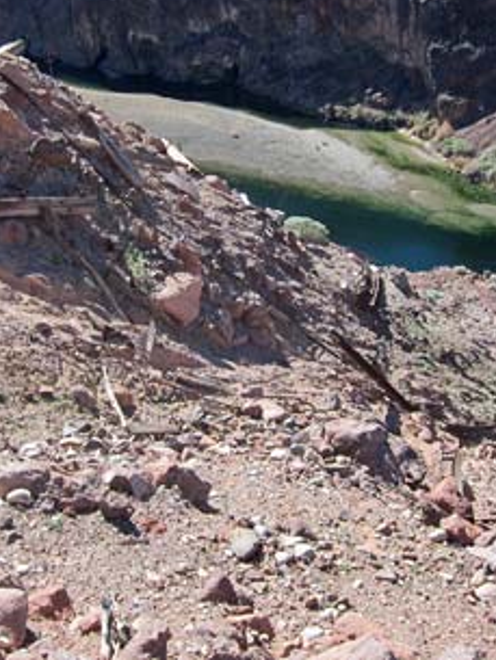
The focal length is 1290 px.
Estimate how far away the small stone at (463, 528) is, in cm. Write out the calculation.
Opposite edges: (442, 519), (475, 541)
True span ≈ 29.2 cm
Apparent span = sqrt((475 - 442)^2 + (541 - 519)^2) = 40 px
Depth = focal length * true span / apparent span = 1290 * 29.2 / 40 = 941.7 cm
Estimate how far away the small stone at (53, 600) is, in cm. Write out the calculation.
Opposite edges: (28, 603), (72, 603)
True span ≈ 22.8 cm
Apparent span = 72 - 28 = 44 px
Depth = focal length * true span / apparent span = 1290 * 22.8 / 44 = 668.5 cm
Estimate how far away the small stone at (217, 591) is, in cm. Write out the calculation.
Opposite edges: (199, 595), (239, 595)
True span ≈ 22.1 cm
Apparent span = 239 - 199 = 40 px
Depth = focal length * true span / apparent span = 1290 * 22.1 / 40 = 712.7 cm
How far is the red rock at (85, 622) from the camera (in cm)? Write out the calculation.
Opposite edges: (69, 629), (101, 611)
True span ≈ 18.4 cm
Apparent span = sqrt((101 - 69)^2 + (629 - 611)^2) = 37 px
Depth = focal length * true span / apparent span = 1290 * 18.4 / 37 = 641.5 cm
